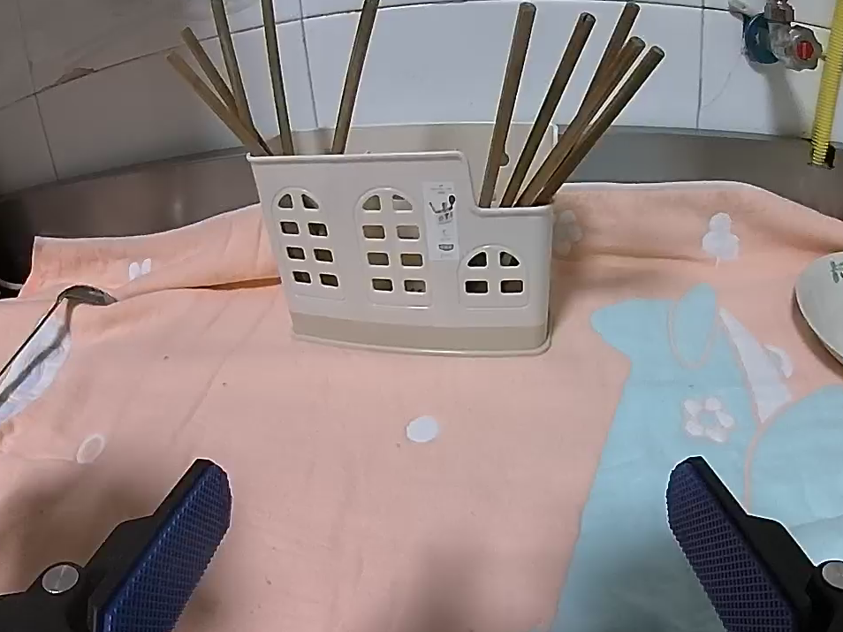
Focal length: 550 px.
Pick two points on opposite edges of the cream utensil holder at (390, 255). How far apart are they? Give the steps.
Real size ≈ 15.4 cm
Edge pixels: (401, 125), (401, 350)
Apparent size = 350 − 125 = 225 px
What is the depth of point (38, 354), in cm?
39.1
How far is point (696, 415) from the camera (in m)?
0.301
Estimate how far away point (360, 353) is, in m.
0.378
